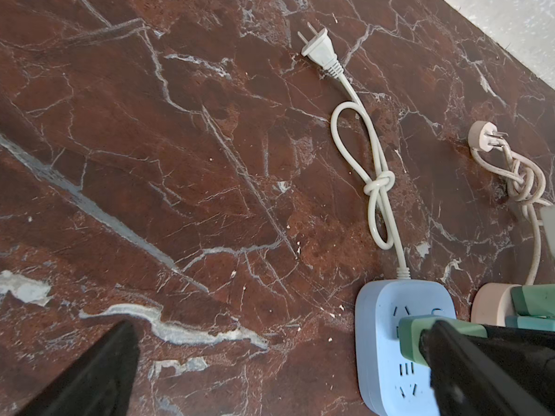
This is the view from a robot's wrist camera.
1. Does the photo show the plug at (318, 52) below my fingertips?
no
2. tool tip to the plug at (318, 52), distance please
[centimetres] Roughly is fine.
27 cm
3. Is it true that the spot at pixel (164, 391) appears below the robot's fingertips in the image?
yes
